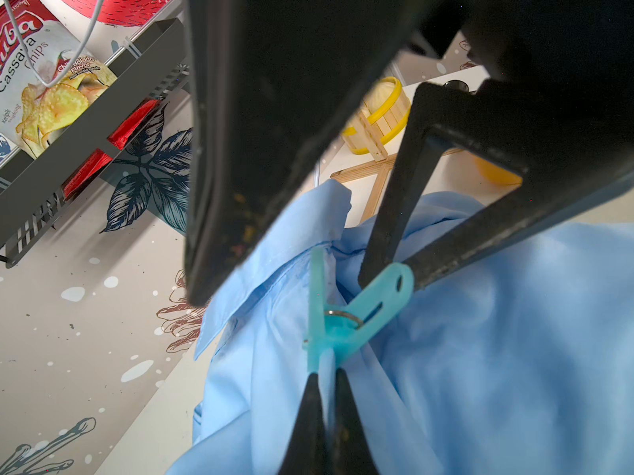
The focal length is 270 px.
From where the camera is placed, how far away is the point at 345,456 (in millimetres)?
62

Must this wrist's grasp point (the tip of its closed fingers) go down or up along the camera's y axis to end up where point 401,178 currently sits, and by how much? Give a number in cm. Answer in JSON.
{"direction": "up", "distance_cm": 6.9}

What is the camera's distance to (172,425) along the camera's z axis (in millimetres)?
489

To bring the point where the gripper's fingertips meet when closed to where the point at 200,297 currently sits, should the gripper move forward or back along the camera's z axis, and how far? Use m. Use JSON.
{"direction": "back", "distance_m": 0.036}

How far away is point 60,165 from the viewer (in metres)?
0.351

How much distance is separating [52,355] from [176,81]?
1.791 feet

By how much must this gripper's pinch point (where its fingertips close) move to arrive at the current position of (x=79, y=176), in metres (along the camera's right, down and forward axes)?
(-0.329, -0.128, 0.275)

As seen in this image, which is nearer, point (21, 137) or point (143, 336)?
point (21, 137)

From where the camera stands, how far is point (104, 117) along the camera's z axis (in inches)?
14.26

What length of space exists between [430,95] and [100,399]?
79.3 cm

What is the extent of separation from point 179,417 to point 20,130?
0.487 metres

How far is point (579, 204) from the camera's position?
0.065 meters

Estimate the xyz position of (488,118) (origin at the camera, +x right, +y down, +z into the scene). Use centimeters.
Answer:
(5.2, -3.4, 8.0)

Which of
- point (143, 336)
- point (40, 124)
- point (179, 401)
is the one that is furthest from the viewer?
point (143, 336)

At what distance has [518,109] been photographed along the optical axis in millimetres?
75

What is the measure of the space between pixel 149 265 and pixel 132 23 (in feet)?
1.443

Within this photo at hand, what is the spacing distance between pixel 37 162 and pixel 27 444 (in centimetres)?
55.0

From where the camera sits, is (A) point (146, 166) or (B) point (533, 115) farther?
(A) point (146, 166)

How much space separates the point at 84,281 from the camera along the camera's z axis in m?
0.534

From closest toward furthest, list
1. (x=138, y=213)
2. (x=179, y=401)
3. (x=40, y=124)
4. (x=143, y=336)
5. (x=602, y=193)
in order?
(x=602, y=193), (x=40, y=124), (x=179, y=401), (x=138, y=213), (x=143, y=336)

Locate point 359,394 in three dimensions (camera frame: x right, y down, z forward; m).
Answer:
(0.017, 0.058, 0.106)

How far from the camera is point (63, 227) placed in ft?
1.650

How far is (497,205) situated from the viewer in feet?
0.244

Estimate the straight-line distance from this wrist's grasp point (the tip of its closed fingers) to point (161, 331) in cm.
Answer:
65.1

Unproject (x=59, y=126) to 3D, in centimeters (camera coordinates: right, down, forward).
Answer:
(-34.3, -13.9, 35.7)

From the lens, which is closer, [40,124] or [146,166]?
[40,124]

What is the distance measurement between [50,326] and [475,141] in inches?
28.97
